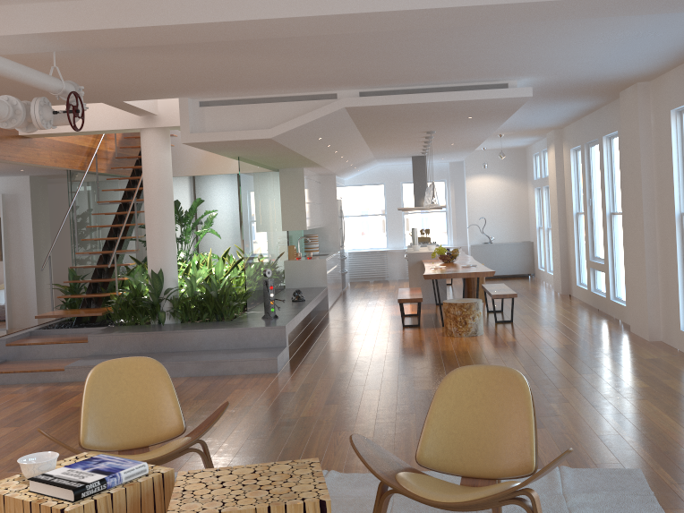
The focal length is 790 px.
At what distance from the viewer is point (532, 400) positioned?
11.7 ft

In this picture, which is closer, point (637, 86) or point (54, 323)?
point (637, 86)

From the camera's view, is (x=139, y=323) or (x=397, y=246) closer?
(x=139, y=323)

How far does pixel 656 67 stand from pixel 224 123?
13.6 feet

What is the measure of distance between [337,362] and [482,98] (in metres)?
2.99

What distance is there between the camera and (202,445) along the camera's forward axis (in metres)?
4.16

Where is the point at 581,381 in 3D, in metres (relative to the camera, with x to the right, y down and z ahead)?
(1.99, 1.04, 6.57)

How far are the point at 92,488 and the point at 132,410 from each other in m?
1.55

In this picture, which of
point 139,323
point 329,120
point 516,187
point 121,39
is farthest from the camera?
point 516,187

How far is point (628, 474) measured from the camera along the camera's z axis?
428 cm

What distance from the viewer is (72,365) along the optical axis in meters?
7.91

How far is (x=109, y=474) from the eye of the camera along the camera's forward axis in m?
3.02

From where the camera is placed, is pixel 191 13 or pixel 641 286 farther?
pixel 641 286

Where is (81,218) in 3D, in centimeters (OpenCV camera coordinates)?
(-355, -53, 1095)

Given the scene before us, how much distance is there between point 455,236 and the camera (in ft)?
57.0

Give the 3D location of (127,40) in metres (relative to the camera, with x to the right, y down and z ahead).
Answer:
(-1.32, -1.33, 4.89)

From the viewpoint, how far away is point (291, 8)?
14.7ft

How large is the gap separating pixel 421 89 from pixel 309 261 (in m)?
5.35

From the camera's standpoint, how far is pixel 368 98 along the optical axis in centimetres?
759

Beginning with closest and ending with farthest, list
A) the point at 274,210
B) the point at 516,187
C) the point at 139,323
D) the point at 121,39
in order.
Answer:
the point at 121,39, the point at 139,323, the point at 274,210, the point at 516,187

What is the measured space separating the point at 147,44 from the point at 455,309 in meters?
5.28

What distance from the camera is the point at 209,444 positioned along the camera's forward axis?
539 cm

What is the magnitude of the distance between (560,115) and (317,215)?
4959 mm
